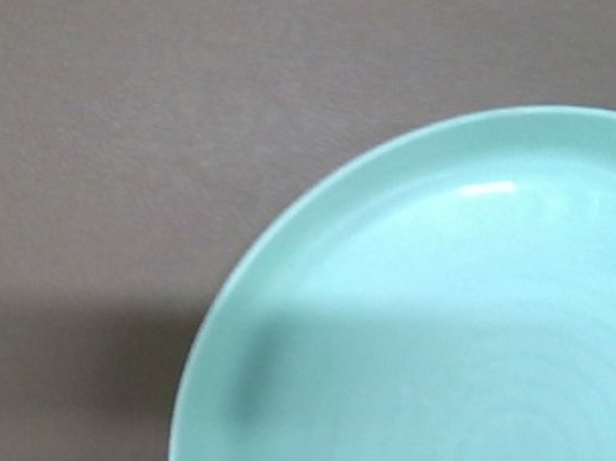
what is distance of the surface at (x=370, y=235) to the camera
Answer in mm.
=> Roughly 202mm
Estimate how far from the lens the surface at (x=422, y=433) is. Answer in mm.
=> Roughly 202mm
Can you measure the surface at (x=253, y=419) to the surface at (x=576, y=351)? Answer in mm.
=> Roughly 86mm
